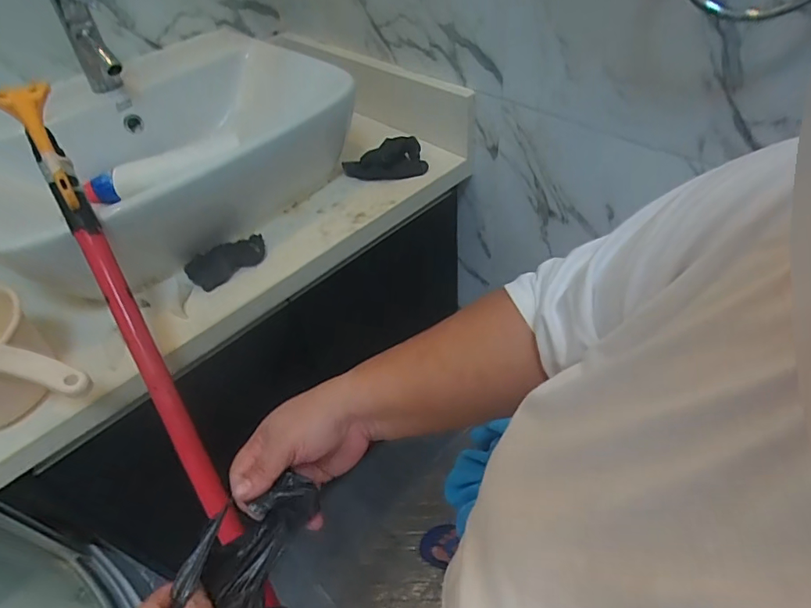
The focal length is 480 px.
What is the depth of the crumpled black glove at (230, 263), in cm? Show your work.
Opposite edges: (190, 280), (263, 239)
True span ≈ 12.2 cm
Span in the image = √((263 − 190)² + (280 − 239)²) = 84 px
Distance = focal length × true span / span in the image = 480 × 12.2 / 84 = 69.7 cm
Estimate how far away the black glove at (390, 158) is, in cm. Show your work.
Opposite edges: (342, 166), (420, 155)
True span ≈ 13.5 cm
Span in the image = √((420 − 342)² + (166 − 155)²) = 79 px
Distance = focal length × true span / span in the image = 480 × 13.5 / 79 = 82.0 cm
